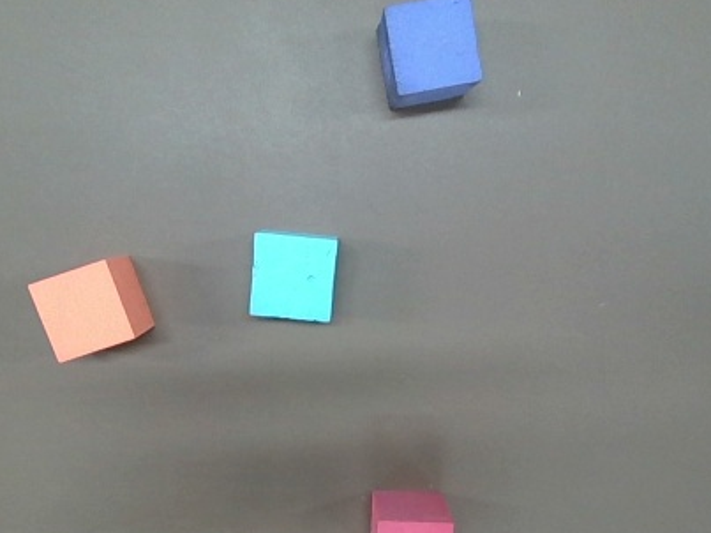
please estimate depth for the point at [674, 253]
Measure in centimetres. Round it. ~56 centimetres
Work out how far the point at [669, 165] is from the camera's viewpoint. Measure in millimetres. ~551 millimetres
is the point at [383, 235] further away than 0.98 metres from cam no
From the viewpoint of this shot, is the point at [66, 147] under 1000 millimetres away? yes
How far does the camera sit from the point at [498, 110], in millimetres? ~542 millimetres
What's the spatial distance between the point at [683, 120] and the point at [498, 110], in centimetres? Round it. ~14 centimetres
